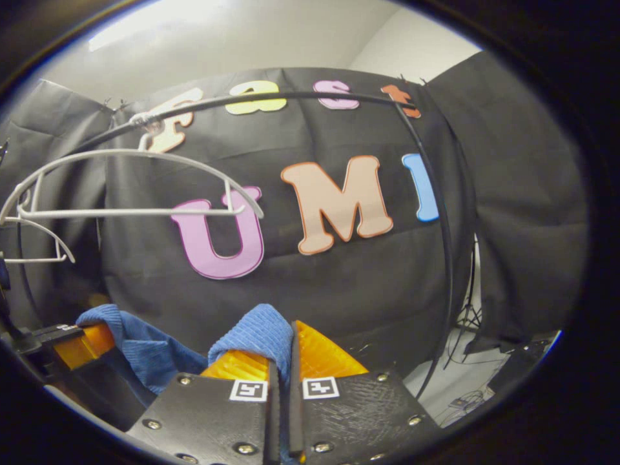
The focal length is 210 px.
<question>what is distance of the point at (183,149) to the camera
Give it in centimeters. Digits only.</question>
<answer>57.3</answer>
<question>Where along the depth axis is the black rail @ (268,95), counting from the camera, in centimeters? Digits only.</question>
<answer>26.0</answer>
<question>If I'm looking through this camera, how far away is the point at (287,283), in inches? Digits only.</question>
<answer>24.3</answer>
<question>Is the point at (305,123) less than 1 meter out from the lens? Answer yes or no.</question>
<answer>yes</answer>
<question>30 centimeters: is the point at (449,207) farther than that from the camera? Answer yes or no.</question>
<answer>yes</answer>
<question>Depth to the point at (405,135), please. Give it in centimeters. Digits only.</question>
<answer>73.0</answer>
